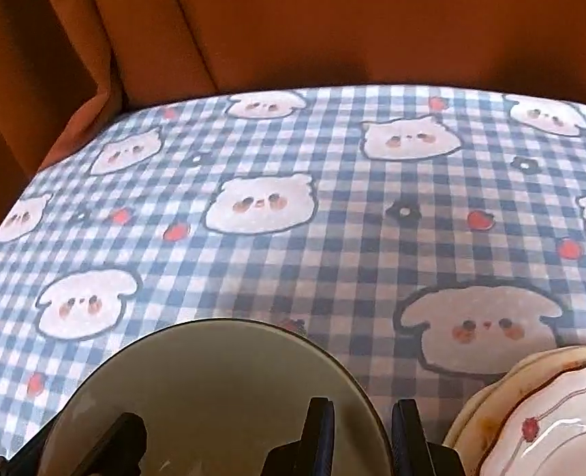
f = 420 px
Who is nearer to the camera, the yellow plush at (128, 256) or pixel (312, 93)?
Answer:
Not in frame
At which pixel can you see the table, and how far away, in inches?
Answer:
(431, 195), 13.6 inches
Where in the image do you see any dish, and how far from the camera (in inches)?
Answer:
(213, 419), 5.1 inches
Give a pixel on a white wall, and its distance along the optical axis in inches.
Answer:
Not in the image
